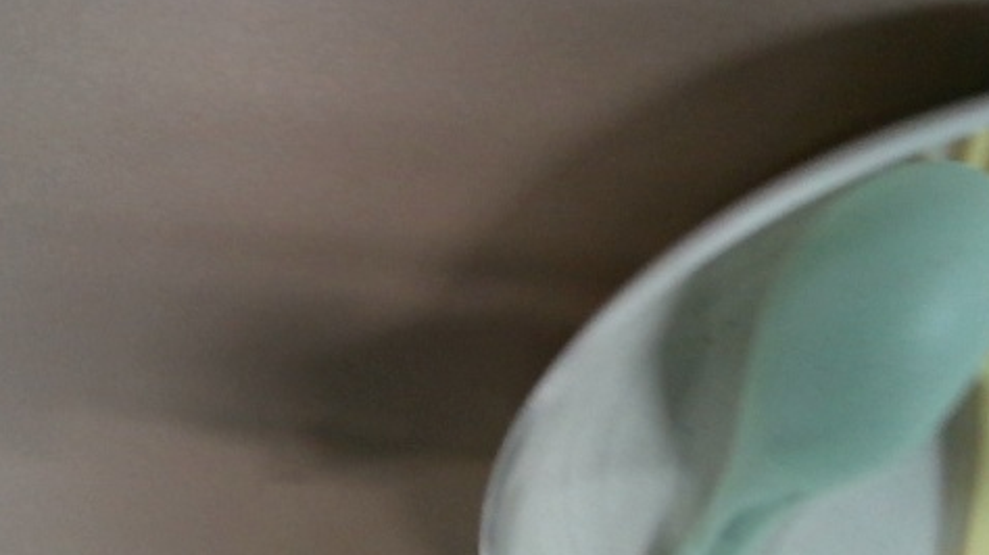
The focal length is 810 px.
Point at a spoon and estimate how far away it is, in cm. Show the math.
Pixel: (889, 295)
Opposite edges: (748, 361), (902, 452)
Span in the image = √((902 − 748)² + (452 − 361)²) = 179 px
Real span ≈ 3.0 cm
Depth = focal length × real span / span in the image = 810 × 3.0 / 179 = 13.6 cm
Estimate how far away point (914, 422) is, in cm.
13.6
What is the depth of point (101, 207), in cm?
15.5
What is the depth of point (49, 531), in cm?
21.9
